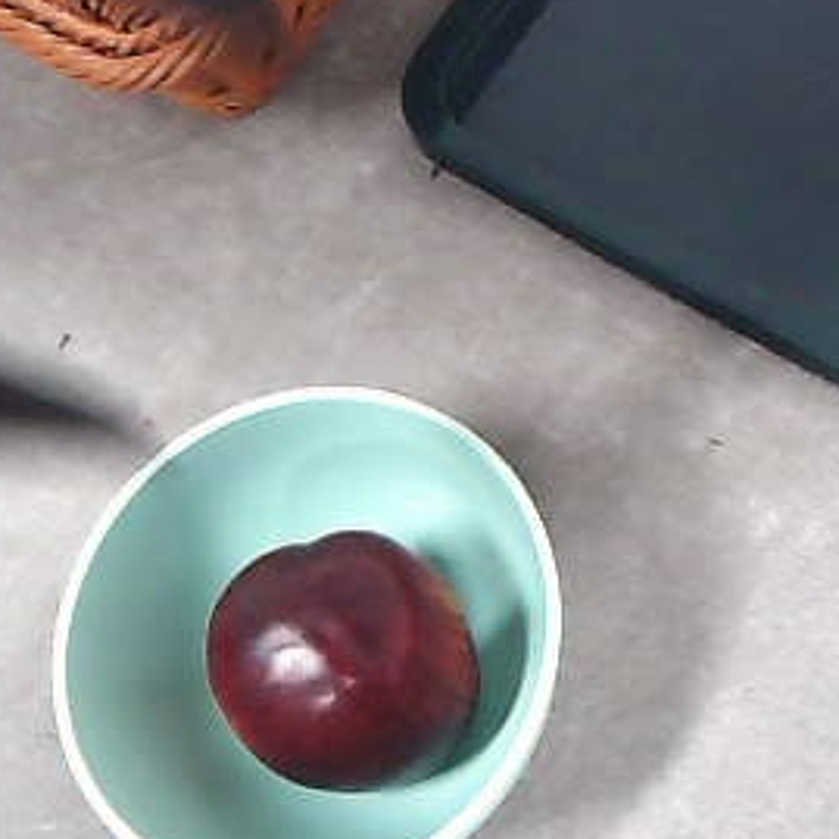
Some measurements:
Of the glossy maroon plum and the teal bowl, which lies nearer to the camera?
The closer one is the glossy maroon plum.

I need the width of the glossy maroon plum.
Best guess: 6.0 centimeters.

